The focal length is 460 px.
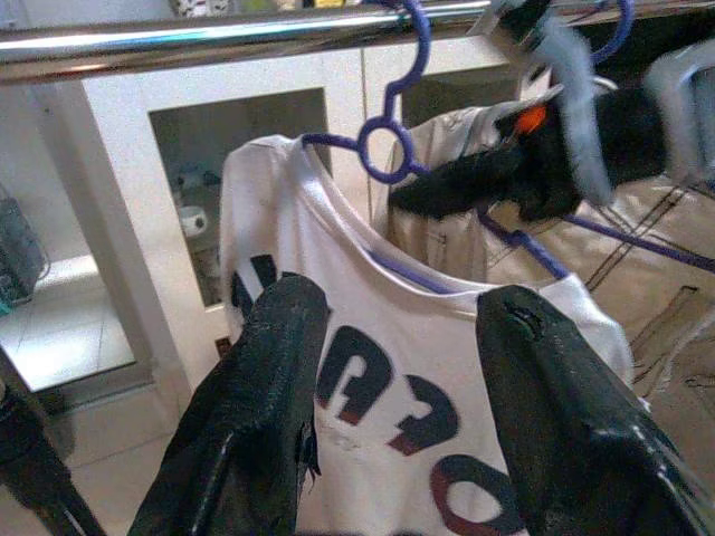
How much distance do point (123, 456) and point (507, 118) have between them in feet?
3.40

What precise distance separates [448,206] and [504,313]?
6.98 inches

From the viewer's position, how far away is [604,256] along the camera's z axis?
1.300 ft

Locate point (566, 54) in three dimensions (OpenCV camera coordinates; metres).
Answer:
(0.089, -0.097, 0.199)

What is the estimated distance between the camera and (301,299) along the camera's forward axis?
0.274 feet

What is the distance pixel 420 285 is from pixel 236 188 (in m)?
0.17

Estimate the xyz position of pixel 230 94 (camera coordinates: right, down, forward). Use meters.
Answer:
(-0.181, -0.242, 0.612)

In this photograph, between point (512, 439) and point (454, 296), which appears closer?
point (512, 439)

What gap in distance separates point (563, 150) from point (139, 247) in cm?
61.8

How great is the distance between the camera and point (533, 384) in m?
0.07

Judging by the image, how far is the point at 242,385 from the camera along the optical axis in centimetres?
6.4

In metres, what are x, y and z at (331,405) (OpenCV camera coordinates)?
(-0.027, 0.112, 0.379)

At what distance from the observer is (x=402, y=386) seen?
1.111 feet

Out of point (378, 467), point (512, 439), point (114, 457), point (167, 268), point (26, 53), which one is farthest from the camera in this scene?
point (114, 457)

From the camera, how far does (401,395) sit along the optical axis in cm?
34.2

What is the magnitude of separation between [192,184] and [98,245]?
0.740ft

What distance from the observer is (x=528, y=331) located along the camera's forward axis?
0.08 meters

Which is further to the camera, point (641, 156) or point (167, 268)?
point (167, 268)

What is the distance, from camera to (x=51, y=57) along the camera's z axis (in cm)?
18.2

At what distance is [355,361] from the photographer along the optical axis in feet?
1.16

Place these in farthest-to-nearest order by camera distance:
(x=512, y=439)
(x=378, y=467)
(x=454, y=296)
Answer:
(x=378, y=467), (x=454, y=296), (x=512, y=439)

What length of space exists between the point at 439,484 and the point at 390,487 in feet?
0.16

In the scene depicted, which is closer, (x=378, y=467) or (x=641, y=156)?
(x=641, y=156)
